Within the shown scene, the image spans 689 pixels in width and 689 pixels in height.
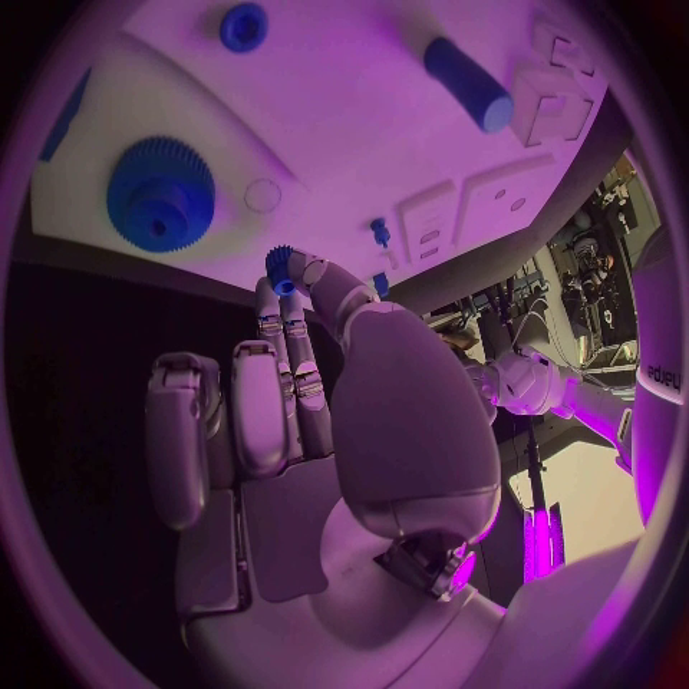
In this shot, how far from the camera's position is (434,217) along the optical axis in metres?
0.156

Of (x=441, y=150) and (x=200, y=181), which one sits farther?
(x=441, y=150)

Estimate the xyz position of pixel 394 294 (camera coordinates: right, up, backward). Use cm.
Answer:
(10.4, 7.6, -36.0)

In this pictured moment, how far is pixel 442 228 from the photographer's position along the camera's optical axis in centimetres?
17.7

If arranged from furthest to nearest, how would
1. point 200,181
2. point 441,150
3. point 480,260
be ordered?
point 480,260 > point 441,150 > point 200,181

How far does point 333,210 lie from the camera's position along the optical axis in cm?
13.3

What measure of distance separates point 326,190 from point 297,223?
0.104 feet

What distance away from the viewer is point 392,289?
0.329 m

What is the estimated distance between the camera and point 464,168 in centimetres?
11.2

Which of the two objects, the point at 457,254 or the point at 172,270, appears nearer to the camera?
the point at 172,270

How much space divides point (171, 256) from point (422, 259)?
0.883 feet

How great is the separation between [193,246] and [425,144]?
0.167 metres

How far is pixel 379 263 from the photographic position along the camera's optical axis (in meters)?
0.230

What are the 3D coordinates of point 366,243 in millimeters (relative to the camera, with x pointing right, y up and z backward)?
(27, 81, -184)

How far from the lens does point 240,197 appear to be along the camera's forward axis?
95mm

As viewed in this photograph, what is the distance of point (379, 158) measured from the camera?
3.83 inches

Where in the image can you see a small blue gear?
(280, 263)
